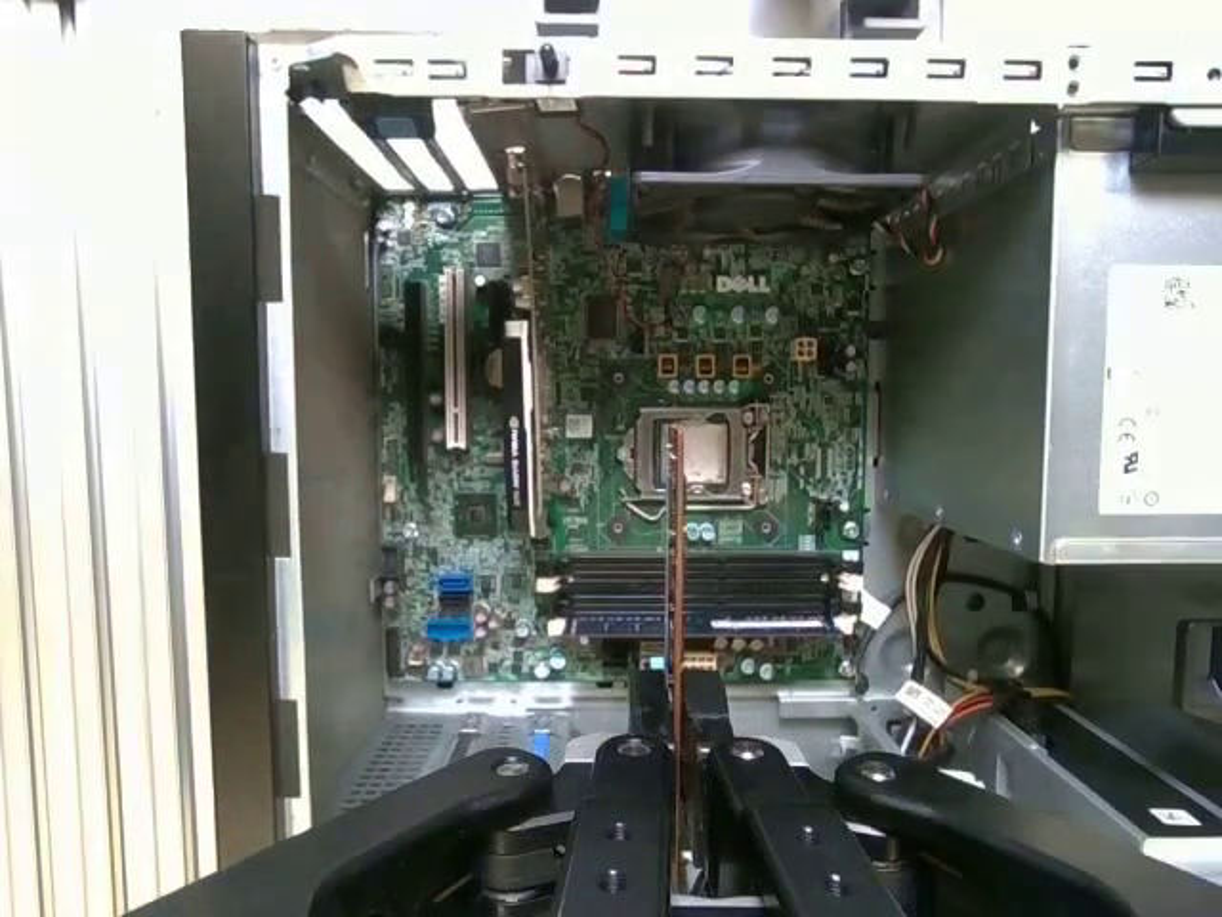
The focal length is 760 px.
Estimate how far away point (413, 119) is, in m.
0.241
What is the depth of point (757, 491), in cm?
37.8
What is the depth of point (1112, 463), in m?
0.238
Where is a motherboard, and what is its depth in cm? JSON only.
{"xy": [545, 348], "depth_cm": 32.6}
